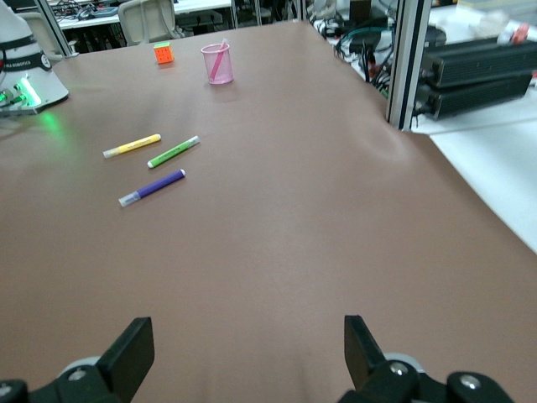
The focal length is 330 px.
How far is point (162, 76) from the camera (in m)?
1.156
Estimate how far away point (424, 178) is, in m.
0.556
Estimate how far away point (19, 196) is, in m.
0.650
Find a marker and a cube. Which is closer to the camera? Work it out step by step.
Marker: at (163, 182), depth ≈ 61.4 cm
Cube: at (163, 49), depth ≈ 126.0 cm
Comparison: 61.4 < 126.0
Closer: marker
